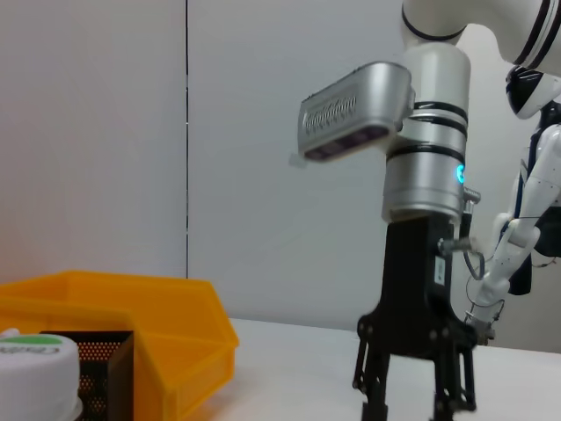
How far does pixel x=473, y=119 lie from the point of view of this shot in mm?
Answer: 2335 mm or so.
Estimate depth: pixel x=293, y=80. Answer in mm.
Answer: 854 mm, roughly.
Determine the distance from pixel x=255, y=291 to pixel x=347, y=221. Answer in mm.
Answer: About 195 mm, straight-line.
how far away is pixel x=255, y=291 from the camera in this shot
Answer in mm.
Answer: The camera is 892 mm from pixel x=255, y=291.
Pixel x=202, y=136 vs pixel x=489, y=48: is the first one farther from the camera? True or false?
Answer: false
